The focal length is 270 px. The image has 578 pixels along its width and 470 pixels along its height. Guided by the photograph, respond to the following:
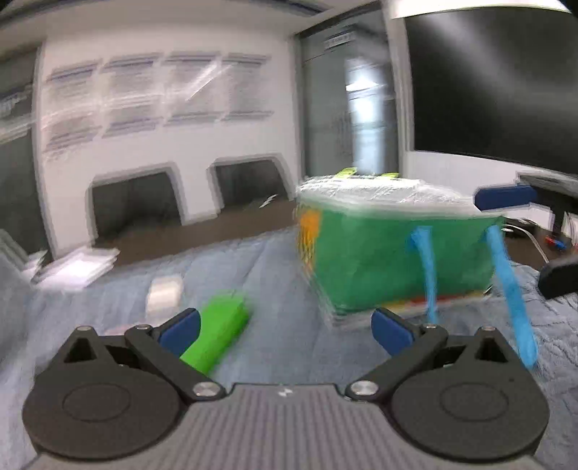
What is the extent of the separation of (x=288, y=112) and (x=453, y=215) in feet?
10.821

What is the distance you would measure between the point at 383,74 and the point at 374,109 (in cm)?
43.1

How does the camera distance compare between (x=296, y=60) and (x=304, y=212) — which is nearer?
(x=304, y=212)

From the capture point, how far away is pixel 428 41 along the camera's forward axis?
62.48 inches

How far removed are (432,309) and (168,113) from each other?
2.861 meters

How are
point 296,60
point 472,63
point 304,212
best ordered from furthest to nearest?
1. point 296,60
2. point 472,63
3. point 304,212

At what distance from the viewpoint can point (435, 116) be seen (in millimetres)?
1840

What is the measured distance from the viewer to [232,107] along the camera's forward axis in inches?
106.68

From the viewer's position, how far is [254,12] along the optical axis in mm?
2230

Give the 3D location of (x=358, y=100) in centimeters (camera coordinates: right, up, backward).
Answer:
(81.4, 164.3, -271.4)

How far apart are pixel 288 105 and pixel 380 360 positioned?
3413 millimetres

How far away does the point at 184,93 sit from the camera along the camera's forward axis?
2360 mm

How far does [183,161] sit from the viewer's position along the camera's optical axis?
2.577 m

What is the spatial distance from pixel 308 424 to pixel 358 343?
0.799 feet

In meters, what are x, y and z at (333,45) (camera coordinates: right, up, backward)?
(0.555, 2.423, -2.614)

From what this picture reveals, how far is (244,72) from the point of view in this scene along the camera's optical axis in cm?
265.4

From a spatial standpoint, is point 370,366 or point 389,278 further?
point 389,278

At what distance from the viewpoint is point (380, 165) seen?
2.765 metres

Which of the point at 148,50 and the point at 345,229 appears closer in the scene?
the point at 345,229

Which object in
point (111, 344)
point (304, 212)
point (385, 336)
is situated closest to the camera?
point (111, 344)

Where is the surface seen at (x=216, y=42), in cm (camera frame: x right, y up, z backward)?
(-79.5, 226.1, -235.0)

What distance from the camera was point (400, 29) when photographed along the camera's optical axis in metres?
1.860

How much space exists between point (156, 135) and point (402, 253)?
2751mm
